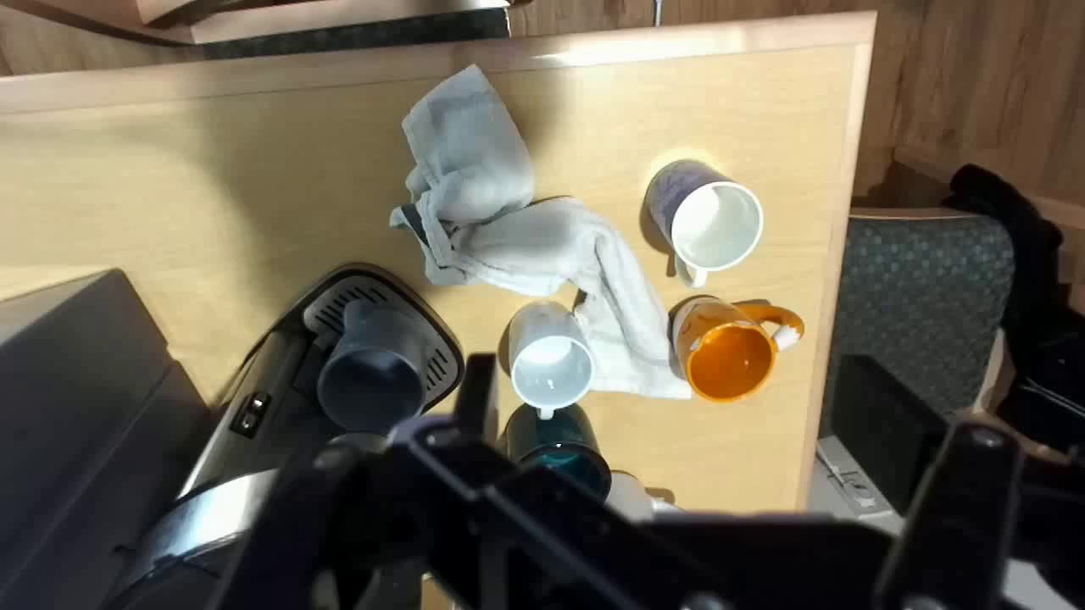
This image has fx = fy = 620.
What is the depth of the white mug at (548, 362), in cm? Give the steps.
True span ~ 10.8 cm
Endpoints: (521, 308), (570, 405)
Apparent span = sqrt((570 - 521)**2 + (405 - 308)**2) = 109 px
Distance = focal length * true span / apparent span = 620 * 10.8 / 109 = 61.4 cm
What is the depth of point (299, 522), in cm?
9.2
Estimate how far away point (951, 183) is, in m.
1.21
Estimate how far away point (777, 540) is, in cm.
9.2
